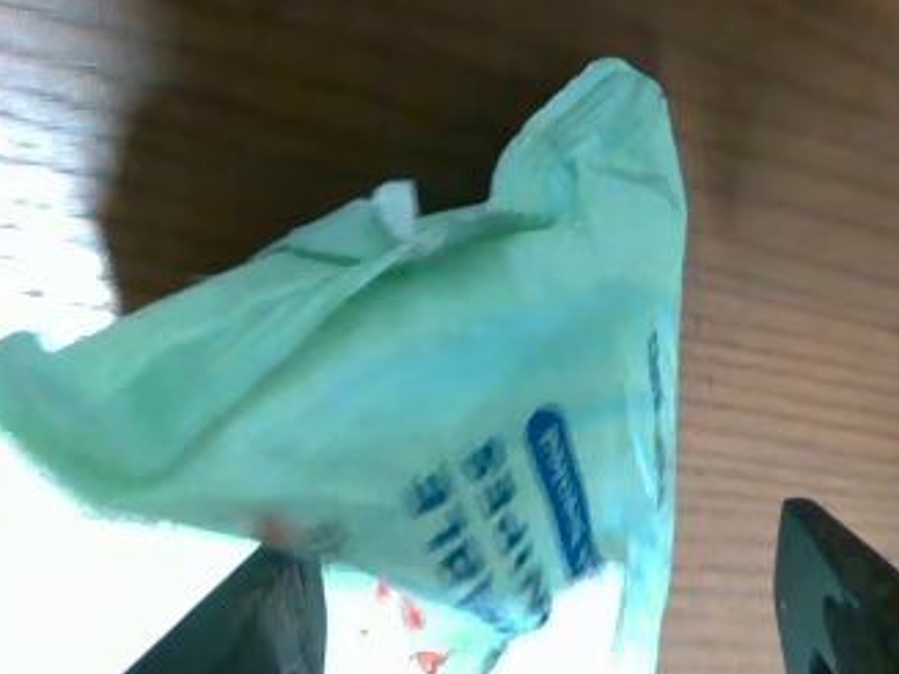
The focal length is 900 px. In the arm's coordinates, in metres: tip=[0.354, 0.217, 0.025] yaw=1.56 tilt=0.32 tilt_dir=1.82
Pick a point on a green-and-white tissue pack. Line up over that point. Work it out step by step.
Green-and-white tissue pack: pixel (386, 405)
Where the gripper would land: (510, 555)
Offset right in the picture ≈ -0.012 m
Offset up in the picture ≈ 0.020 m
Picture right, in the arm's axes = (cos(yaw), sin(yaw)) = (cos(1.56), sin(1.56)) = (0.011, 1.000)
Picture up, in the arm's axes = (-sin(yaw), cos(yaw)) = (-1.000, 0.011)
Move = offset right * picture right + offset up * picture up = -0.012 * (0.011, 1.000) + 0.020 * (-1.000, 0.011) = (-0.020, -0.012) m
New position = tip + move = (0.354, 0.217) + (-0.020, -0.012) = (0.334, 0.205) m
Distance to move = sqrt((-0.020)^2 + (-0.012)^2) = 0.023 m
Lined up before the move (within 0.02 m)? 0.023 >= 0.02, so no
